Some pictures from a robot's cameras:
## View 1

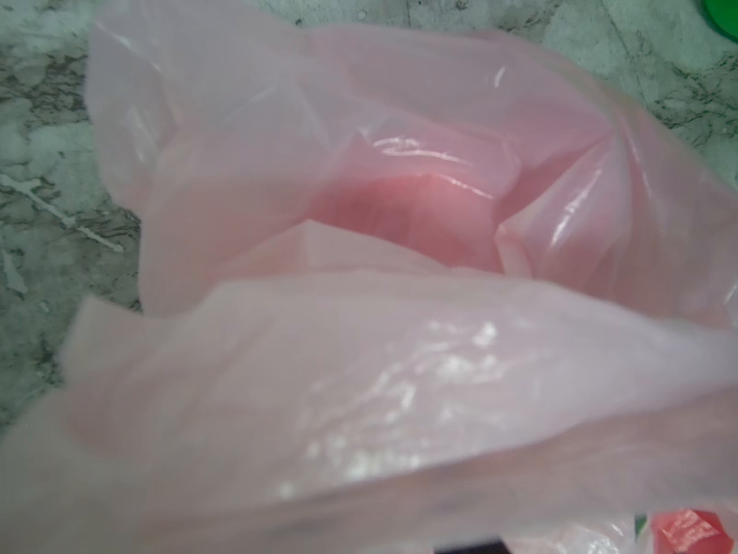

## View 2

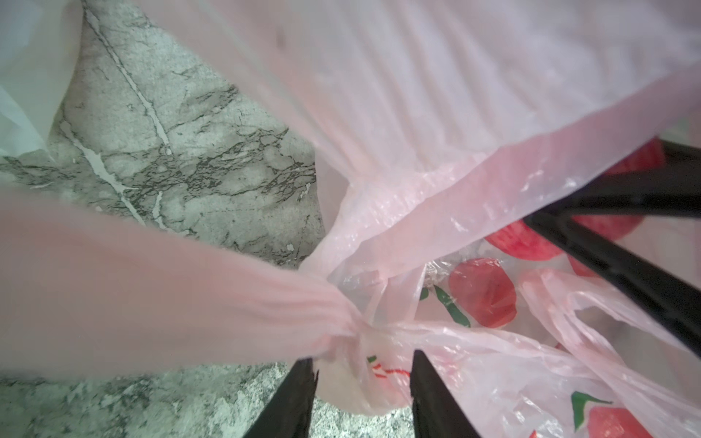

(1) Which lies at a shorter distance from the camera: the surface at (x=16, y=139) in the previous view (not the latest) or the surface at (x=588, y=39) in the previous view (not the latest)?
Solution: surface at (x=16, y=139) in the previous view (not the latest)
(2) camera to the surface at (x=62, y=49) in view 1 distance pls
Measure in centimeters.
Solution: 14.6
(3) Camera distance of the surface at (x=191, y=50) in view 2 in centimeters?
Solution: 20.1
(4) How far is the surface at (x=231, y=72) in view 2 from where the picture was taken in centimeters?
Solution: 18.7
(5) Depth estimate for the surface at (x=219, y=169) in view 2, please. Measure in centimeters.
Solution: 18.8
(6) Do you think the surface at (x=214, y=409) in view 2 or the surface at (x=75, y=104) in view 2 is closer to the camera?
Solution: surface at (x=214, y=409) in view 2
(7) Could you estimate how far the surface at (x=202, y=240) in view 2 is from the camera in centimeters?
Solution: 17.6
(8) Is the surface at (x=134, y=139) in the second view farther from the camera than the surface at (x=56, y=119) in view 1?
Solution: yes
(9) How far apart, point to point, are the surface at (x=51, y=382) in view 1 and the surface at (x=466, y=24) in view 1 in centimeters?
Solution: 27.0
